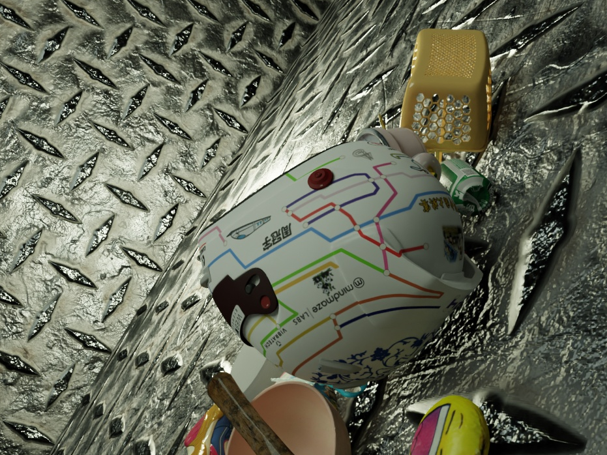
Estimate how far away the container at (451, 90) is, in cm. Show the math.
Opposite edges: (445, 29), (445, 152)
True size ≈ 17.8 cm
Size in pixels = 152 - 29 = 123 px
Focal length ≈ 600 px
Depth = focal length × true size / size in pixels = 600 × 17.8 / 123 = 86.8 cm
